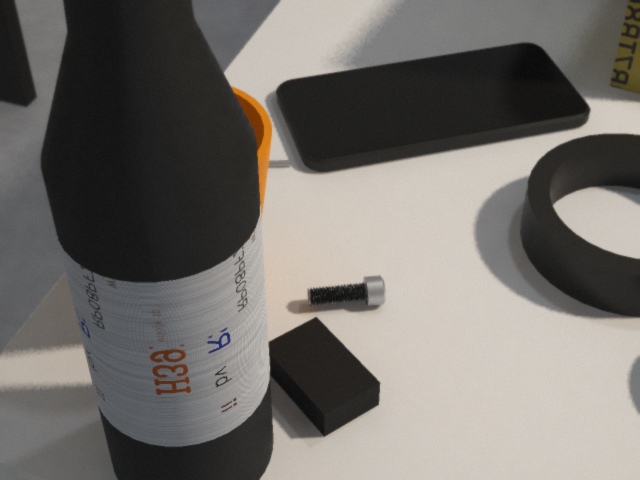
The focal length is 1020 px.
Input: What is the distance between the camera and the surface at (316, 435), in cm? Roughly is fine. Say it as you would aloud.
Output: thirty-eight centimetres
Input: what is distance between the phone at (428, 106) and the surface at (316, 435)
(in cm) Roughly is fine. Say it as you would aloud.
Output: twenty-one centimetres
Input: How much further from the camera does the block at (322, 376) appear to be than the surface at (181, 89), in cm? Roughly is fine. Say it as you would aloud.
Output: thirteen centimetres
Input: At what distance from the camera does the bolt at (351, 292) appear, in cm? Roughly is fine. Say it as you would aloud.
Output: forty-three centimetres
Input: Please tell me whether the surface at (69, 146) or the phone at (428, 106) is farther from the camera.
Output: the phone at (428, 106)
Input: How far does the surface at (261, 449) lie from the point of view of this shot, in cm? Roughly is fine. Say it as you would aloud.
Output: thirty-six centimetres
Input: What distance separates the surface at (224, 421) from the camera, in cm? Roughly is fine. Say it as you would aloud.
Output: thirty-three centimetres
